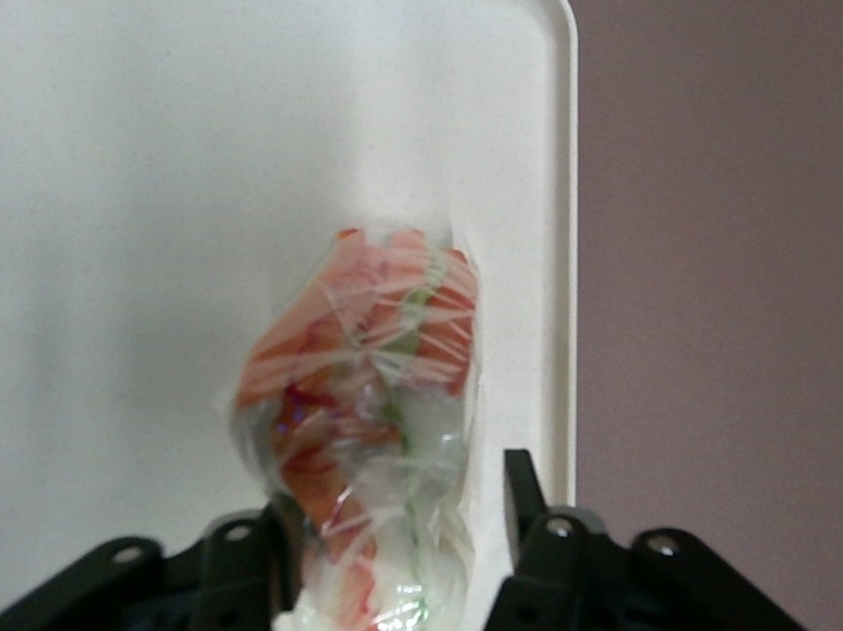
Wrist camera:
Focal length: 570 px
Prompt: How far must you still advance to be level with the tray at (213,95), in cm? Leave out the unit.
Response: 6.6

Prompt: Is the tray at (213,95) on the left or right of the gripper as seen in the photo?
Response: left

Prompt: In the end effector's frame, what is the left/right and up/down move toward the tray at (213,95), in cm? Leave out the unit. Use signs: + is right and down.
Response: -7.8, -11.2

